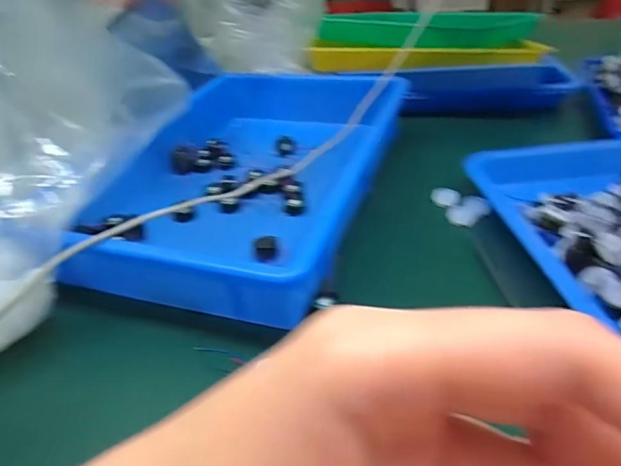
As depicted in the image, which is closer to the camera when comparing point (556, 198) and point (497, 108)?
point (556, 198)

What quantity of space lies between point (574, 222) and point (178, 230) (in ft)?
1.082

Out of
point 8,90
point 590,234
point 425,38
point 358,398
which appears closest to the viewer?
point 358,398

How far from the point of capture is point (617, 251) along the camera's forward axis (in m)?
0.323

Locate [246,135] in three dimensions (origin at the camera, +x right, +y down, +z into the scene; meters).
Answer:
(-0.073, -0.111, 0.538)

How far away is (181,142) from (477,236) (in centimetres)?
32.6

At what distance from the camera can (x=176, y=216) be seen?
437 millimetres

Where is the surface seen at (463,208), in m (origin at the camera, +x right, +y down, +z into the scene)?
(0.139, -0.022, 0.427)

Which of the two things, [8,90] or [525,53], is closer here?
[8,90]

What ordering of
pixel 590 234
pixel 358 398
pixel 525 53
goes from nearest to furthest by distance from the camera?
1. pixel 358 398
2. pixel 590 234
3. pixel 525 53

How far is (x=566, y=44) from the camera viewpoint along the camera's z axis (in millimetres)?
1483

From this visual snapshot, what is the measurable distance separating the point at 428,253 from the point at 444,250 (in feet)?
0.043

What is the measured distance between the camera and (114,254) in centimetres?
37.2

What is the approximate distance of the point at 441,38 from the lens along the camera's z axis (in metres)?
0.765

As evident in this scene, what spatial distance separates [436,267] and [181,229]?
0.229 metres

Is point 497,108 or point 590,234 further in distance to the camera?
point 497,108

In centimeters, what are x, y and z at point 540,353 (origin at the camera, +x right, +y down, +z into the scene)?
(3.9, 2.0, 7.9)

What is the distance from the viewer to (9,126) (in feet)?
1.278

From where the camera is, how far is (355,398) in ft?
0.267

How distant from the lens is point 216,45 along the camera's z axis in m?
0.624

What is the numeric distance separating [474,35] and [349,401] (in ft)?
2.686

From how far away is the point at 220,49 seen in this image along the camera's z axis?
0.628m
